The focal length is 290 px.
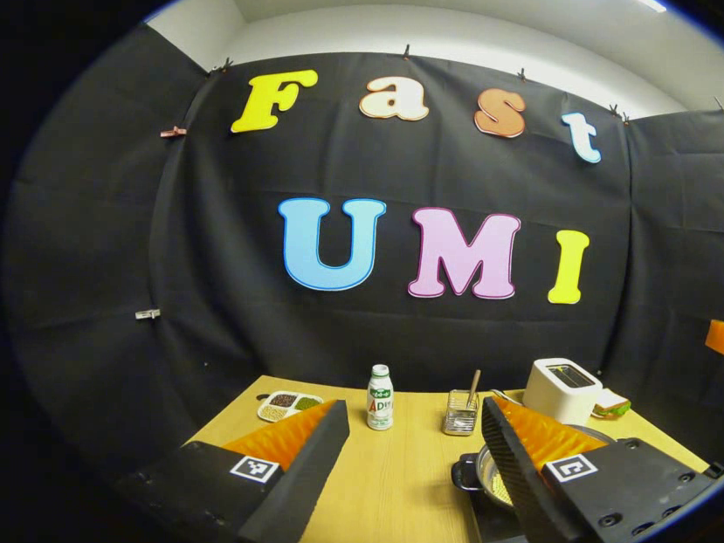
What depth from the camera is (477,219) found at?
821 mm

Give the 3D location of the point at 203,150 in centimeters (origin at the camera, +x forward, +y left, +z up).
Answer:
(87.9, 65.5, 52.8)

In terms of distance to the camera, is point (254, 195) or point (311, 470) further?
point (254, 195)

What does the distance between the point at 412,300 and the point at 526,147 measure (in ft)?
2.43

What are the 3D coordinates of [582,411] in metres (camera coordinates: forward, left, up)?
(0.403, -0.475, -0.367)

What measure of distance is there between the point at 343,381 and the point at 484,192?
86.5 centimetres

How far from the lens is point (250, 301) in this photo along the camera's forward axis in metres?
0.87

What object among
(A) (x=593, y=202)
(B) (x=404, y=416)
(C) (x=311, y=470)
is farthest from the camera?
(A) (x=593, y=202)

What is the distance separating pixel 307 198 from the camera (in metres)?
0.86

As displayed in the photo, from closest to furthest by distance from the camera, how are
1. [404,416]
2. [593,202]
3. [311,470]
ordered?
[311,470]
[404,416]
[593,202]

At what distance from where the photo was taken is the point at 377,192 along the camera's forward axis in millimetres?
843

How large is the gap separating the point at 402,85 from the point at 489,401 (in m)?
1.08

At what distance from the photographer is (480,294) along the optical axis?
33.09 inches

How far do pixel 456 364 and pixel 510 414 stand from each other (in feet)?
2.78

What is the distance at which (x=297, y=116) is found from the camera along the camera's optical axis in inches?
33.07

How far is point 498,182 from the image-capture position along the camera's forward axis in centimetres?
79.9

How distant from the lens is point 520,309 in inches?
32.60

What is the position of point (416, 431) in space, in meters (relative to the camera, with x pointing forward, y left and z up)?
(0.577, -0.114, -0.450)

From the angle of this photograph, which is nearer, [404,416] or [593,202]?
[404,416]

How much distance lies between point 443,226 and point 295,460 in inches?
33.09

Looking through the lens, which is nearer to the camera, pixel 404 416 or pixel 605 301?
pixel 404 416

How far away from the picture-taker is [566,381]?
49.2cm

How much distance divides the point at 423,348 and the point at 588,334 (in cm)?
67.8
